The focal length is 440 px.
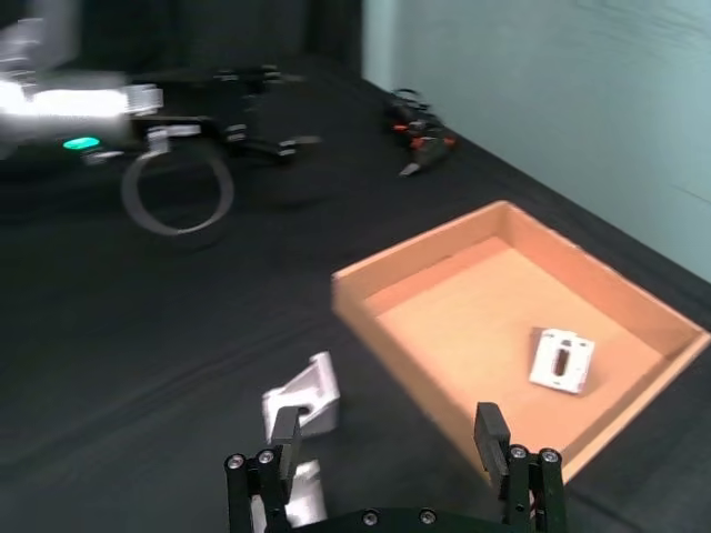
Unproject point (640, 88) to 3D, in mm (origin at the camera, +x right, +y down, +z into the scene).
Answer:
(431, -271, 653)

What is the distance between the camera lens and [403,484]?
0.265m

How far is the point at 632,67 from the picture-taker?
0.653 m

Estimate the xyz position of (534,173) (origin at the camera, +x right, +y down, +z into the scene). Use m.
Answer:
(0.356, -0.185, 0.860)

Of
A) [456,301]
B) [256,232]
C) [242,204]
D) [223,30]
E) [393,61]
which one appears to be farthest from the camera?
[393,61]

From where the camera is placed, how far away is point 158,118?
33.8 cm

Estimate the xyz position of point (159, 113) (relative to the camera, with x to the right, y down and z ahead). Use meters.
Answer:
(-0.152, -0.120, 0.340)

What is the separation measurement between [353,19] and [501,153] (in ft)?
1.458

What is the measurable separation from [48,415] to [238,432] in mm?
122

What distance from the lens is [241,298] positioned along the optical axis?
36.4 centimetres

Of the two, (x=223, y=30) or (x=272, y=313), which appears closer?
(x=272, y=313)

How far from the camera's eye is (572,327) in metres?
0.367

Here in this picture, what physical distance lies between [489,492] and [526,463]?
0.157 meters

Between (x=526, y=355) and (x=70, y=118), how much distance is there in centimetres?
38.6

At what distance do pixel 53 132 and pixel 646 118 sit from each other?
0.759 metres

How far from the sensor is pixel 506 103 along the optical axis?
86.0 cm

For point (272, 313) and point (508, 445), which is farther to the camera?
point (272, 313)

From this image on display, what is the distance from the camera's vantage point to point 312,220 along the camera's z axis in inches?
17.63

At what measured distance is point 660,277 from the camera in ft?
1.394

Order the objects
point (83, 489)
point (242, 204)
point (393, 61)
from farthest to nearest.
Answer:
point (393, 61) > point (242, 204) > point (83, 489)

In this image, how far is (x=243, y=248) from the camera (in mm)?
409

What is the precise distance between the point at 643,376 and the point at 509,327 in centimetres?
10.5
